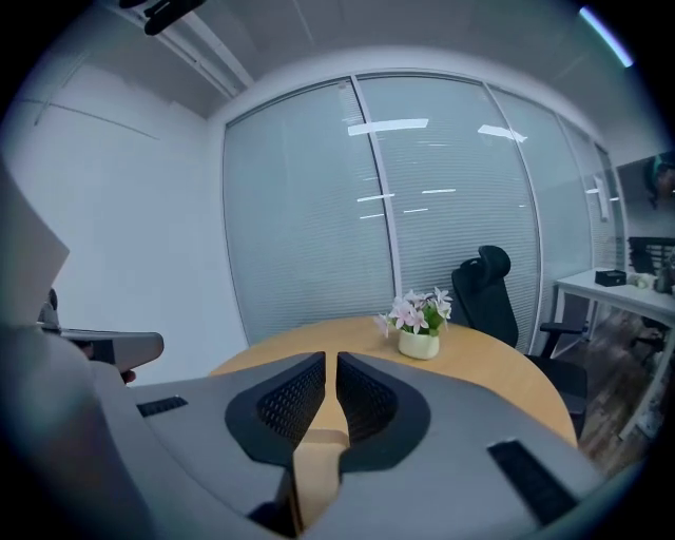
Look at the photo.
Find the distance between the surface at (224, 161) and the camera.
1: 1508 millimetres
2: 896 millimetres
2: 896 millimetres
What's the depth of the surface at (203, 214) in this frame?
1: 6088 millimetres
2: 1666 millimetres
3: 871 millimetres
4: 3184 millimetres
3: 871 millimetres
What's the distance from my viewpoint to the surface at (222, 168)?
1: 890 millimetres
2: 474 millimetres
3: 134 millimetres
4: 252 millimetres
1: 890 millimetres
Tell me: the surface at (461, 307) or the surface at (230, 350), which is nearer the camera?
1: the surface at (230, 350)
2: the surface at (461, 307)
2: the surface at (461, 307)
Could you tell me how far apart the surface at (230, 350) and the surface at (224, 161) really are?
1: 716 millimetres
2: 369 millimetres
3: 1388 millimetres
3: 1388 millimetres
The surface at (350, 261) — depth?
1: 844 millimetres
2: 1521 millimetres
1: 844 millimetres
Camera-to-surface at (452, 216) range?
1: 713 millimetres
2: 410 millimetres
1: 713 millimetres
